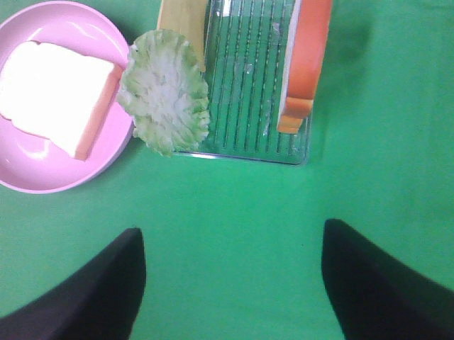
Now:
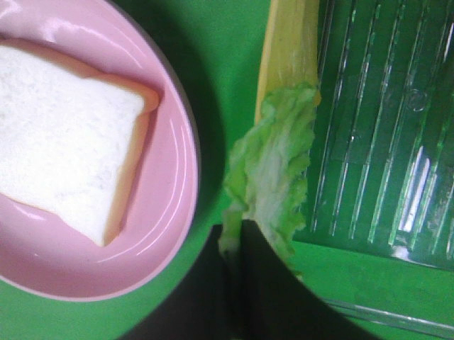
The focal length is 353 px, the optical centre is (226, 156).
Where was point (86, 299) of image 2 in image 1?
[54, 193]
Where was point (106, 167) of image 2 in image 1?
[86, 106]
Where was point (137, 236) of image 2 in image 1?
[97, 160]
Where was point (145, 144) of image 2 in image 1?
[111, 97]
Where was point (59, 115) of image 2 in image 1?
[66, 78]
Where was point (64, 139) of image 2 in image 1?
[66, 91]
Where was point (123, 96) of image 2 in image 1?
[104, 68]
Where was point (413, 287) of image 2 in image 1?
[262, 180]
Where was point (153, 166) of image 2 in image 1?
[114, 114]
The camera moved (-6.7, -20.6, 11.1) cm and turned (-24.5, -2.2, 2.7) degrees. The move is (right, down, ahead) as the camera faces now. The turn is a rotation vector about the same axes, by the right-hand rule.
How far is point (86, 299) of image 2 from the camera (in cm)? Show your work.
In image 1: (54, 193)
Lens distortion: small
Without the rotation = (54, 193) rotated by (24.5, 2.2, -2.7) degrees = (62, 47)
Shift in y = 47 - 299 = -252 px
Pixels from centre = 47 - 156 = -109 px
Depth = (focal length × move down - pixels from centre × move ahead) / shift = (353 × (-20.6) - (-109) × 11.1) / (-252) = (-7271.8 - (-1209.9)) / (-252) = -6061.9 / (-252) = 24.1 cm
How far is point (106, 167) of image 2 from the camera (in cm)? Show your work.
In image 1: (86, 106)
Lens distortion: small
Without the rotation = (86, 106) rotated by (24.5, 2.2, -2.7) degrees = (73, -59)
Shift in y = -59 - 167 = -226 px
Pixels from centre = -59 - 156 = -215 px
Depth = (focal length × move down - pixels from centre × move ahead) / shift = (353 × (-20.6) - (-215) × 11.1) / (-226) = (-7271.8 - (-2386.5)) / (-226) = -4885.3 / (-226) = 21.6 cm
